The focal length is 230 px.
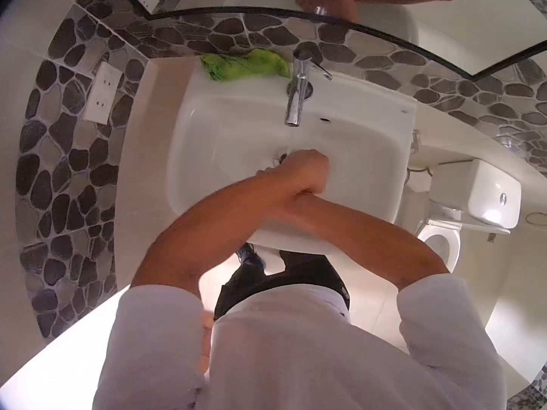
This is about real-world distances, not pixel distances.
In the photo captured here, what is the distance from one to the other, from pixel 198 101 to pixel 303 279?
1.825 ft

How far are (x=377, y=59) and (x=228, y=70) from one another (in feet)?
0.932

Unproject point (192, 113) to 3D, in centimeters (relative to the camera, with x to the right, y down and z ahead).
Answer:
(-17.3, -18.9, 44.0)

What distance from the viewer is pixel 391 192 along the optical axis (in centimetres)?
43.0

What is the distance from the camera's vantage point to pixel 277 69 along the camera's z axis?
401 millimetres

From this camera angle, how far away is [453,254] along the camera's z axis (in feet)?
3.009

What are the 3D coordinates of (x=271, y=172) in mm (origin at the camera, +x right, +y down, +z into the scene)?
(-3, -50, 359)

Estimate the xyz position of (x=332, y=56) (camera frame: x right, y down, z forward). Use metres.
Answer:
(0.097, -0.265, 0.343)

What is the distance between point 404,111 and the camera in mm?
395

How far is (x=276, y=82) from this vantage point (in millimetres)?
428

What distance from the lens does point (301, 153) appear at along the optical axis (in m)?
0.394

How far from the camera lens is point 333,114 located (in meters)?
0.440

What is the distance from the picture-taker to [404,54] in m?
0.259

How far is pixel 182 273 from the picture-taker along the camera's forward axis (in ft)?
0.837
